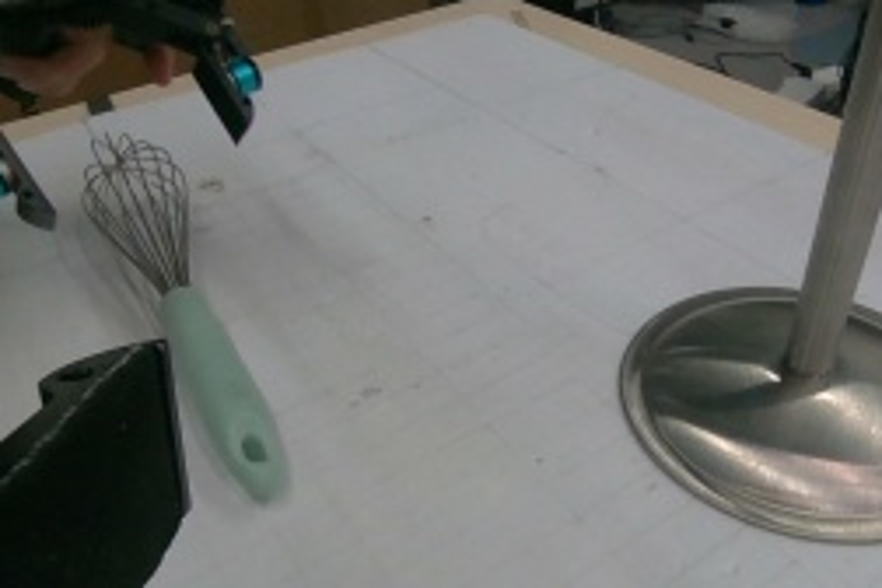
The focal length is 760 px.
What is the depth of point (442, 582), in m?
0.263
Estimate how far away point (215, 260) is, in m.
0.429
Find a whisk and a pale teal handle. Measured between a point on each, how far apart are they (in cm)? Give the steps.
Whisk: pixel (134, 197), depth ≈ 49.3 cm
Pale teal handle: pixel (218, 379), depth ≈ 32.0 cm
Difference across the image ≈ 15.4 cm
Depth difference = 49.3 − 32.0 = 17.3 cm
Distance = √(difference across the image² + depth difference²) = √(15.4² + 17.3²) = 23.2 cm
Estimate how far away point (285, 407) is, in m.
0.335
